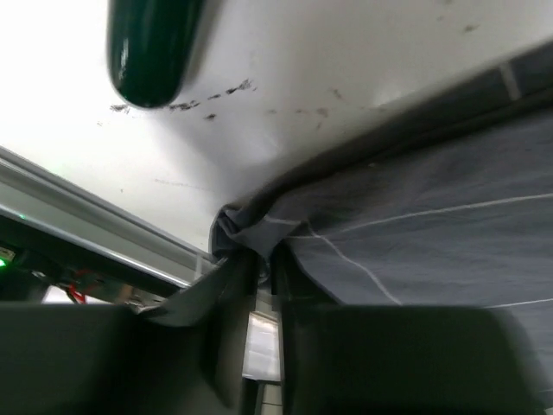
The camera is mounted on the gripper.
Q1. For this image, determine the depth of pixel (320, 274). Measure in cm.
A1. 15.0

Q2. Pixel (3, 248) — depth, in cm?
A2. 15.8

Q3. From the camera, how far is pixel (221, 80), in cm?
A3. 7.5

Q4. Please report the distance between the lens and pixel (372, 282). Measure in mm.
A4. 153

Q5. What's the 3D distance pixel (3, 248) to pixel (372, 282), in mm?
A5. 173

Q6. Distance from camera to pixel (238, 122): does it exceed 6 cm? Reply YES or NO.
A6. YES

